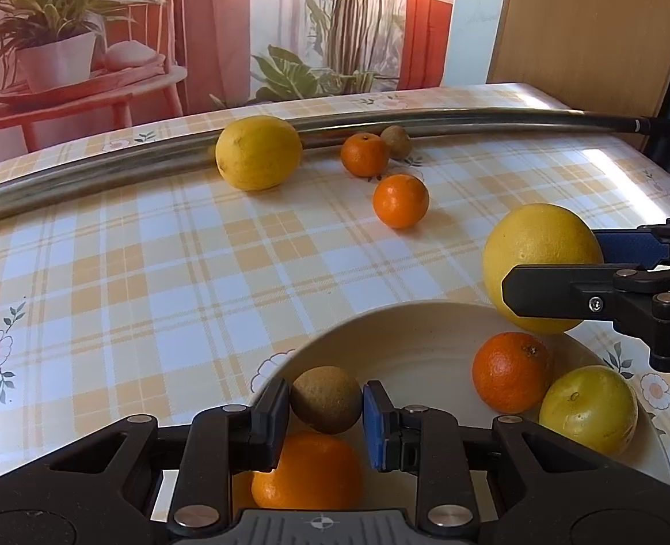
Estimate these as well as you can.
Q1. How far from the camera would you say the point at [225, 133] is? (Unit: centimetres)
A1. 28.0

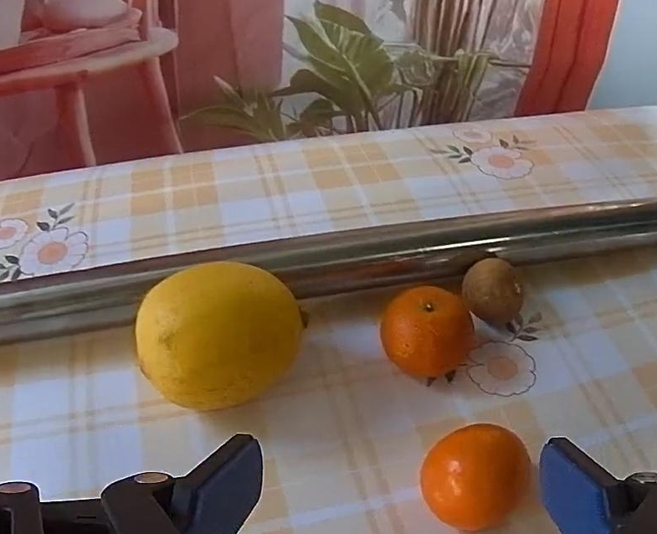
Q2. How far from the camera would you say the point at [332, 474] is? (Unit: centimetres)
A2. 22.1

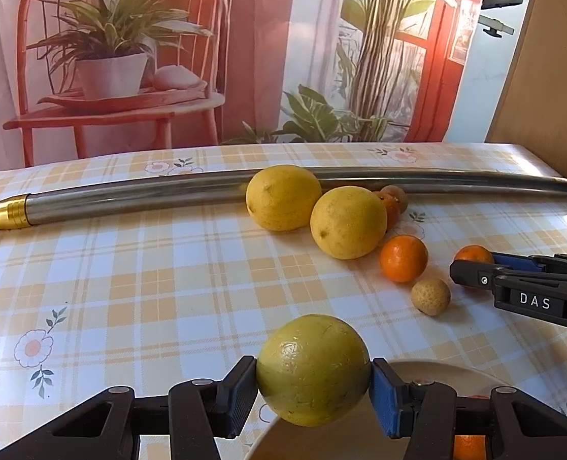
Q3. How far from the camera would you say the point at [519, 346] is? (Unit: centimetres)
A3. 23.6

